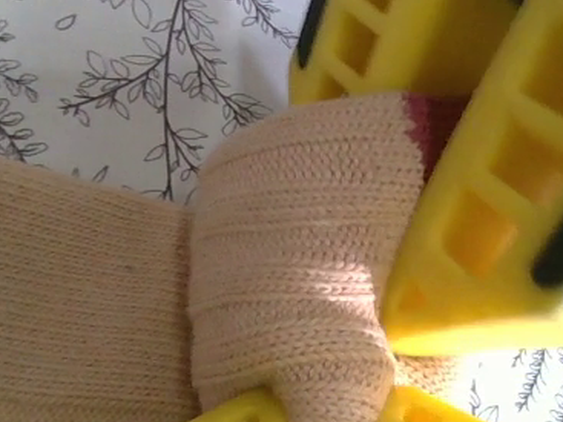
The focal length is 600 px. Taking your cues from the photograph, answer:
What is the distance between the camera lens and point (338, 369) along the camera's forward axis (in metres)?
0.079

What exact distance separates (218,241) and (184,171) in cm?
4.0

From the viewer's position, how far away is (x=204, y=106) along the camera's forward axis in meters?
0.139

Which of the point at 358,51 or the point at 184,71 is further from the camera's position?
the point at 184,71

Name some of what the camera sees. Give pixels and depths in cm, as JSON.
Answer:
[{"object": "peach sock", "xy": [6, 342], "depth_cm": 9.9}]

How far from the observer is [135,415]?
0.102 m

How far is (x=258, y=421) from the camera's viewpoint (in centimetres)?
8.2

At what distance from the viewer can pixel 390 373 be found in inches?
3.21

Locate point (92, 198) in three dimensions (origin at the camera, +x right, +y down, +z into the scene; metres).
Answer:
(-0.036, -0.002, 0.116)

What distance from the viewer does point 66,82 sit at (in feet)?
0.418

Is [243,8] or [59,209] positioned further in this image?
[243,8]

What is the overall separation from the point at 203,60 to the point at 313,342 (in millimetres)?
86

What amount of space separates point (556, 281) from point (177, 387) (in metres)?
0.068

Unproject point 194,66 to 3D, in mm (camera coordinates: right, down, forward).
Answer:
(-21, -34, 142)

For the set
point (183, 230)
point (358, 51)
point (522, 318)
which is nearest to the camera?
point (522, 318)

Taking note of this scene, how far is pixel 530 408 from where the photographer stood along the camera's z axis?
5.66 inches

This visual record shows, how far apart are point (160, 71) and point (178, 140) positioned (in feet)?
0.058

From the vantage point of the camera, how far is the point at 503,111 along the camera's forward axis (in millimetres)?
71
